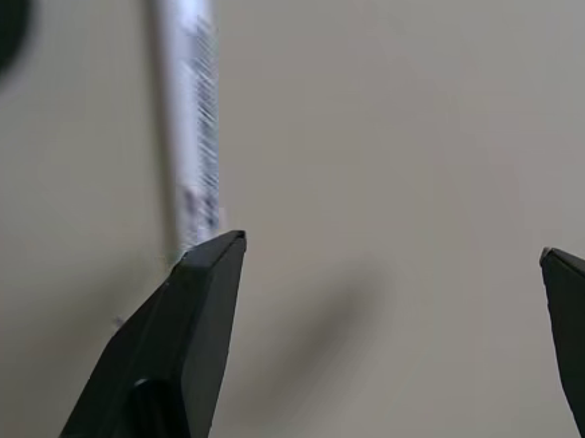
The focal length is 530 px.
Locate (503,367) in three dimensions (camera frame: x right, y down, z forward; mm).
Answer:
(76, 53, 181)

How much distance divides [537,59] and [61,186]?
15.2 centimetres

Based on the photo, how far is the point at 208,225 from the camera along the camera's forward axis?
6.76 inches

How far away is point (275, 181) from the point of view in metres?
0.168

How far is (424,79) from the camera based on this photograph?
0.527 feet

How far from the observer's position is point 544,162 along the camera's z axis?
0.165 m

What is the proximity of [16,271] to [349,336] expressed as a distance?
109 millimetres

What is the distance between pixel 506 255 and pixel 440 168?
3.8 cm

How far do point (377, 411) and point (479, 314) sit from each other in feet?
0.166

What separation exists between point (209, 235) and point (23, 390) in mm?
83

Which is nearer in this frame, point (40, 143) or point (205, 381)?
point (205, 381)

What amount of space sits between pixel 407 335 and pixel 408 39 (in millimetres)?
97

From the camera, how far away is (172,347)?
3.15 inches

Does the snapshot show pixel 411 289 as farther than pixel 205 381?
Yes

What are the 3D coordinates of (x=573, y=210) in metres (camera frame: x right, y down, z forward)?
(0.094, -0.003, 0.169)

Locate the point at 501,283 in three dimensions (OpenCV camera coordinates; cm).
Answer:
(7.1, 2.2, 17.4)

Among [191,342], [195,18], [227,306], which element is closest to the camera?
[191,342]

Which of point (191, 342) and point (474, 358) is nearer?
point (191, 342)

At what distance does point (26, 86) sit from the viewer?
0.536 feet

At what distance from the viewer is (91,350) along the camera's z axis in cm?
18.1

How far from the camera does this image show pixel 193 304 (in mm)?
89

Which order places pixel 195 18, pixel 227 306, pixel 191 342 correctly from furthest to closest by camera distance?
pixel 195 18
pixel 227 306
pixel 191 342

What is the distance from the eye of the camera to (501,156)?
16.5 centimetres
